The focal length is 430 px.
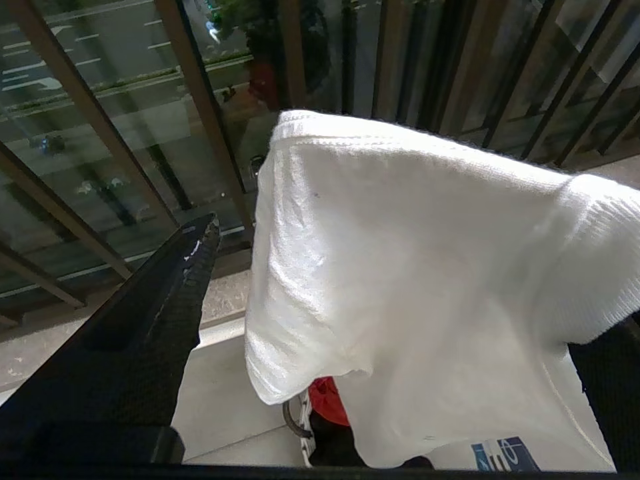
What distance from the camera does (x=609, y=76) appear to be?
83.3 centimetres

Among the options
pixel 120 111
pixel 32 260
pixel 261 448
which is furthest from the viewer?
pixel 261 448

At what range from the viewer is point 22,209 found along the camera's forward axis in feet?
2.330

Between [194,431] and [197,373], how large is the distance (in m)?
0.147

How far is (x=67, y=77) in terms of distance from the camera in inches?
21.14

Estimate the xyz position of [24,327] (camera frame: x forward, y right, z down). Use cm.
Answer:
(97.8, -65.0, 19.3)

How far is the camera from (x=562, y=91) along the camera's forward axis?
80.4 centimetres

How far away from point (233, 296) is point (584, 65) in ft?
2.754

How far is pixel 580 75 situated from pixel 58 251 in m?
1.019

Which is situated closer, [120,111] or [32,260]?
[120,111]

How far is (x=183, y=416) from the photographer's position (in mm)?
1154

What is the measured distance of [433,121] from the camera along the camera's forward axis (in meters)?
0.782

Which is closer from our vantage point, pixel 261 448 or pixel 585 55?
pixel 585 55

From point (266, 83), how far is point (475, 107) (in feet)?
1.275

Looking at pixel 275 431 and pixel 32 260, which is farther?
pixel 275 431

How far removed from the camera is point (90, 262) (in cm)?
89.5

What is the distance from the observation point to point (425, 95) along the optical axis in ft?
2.484

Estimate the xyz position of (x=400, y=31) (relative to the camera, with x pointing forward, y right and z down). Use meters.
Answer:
(0.615, 0.114, -0.296)

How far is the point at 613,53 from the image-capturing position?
0.781 meters

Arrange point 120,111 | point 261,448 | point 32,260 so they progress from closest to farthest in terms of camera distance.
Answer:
point 120,111 < point 32,260 < point 261,448

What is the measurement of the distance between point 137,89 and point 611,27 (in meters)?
0.739

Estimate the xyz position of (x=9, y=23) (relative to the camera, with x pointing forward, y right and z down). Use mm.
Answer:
(475, -328, -229)

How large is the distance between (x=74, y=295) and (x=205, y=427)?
0.480 meters
